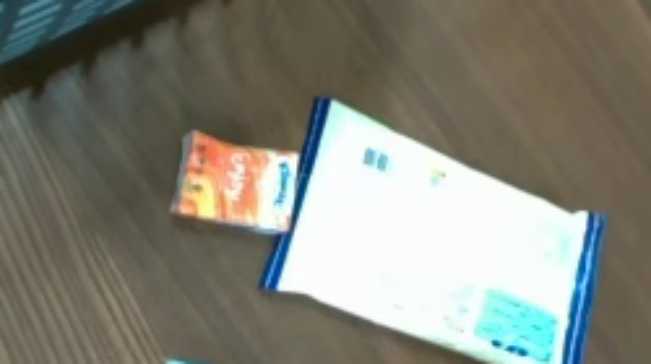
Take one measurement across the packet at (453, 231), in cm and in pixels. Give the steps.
Real size ≈ 12.0 cm
Endpoints: (413, 335), (476, 172)
Size in pixels = √((476 − 413)² + (335 − 172)²) = 175 px
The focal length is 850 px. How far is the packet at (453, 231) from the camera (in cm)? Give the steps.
Distance from the camera = focal length × real size / size in pixels = 850 × 12.0 / 175 = 58.3 cm
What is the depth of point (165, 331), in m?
0.519
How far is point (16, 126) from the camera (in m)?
0.525
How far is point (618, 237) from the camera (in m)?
0.652
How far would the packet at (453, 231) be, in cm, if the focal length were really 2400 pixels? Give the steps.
Distance from the camera = focal length × real size / size in pixels = 2400 × 12.0 / 175 = 164.6 cm
